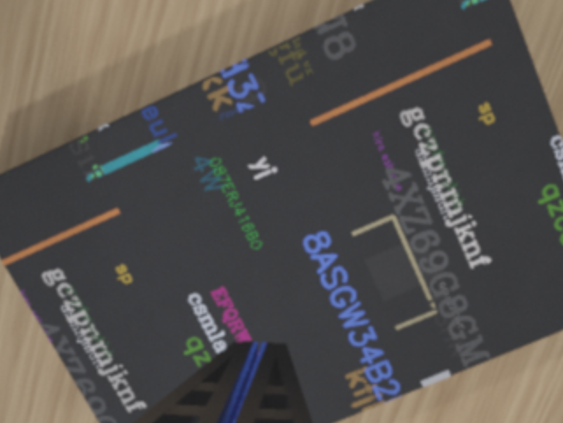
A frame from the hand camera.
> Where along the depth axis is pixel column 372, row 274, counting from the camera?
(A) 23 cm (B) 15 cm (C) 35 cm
(A) 23 cm
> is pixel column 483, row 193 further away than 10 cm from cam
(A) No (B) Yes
(B) Yes
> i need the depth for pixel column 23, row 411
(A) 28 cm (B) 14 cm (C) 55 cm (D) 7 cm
(A) 28 cm
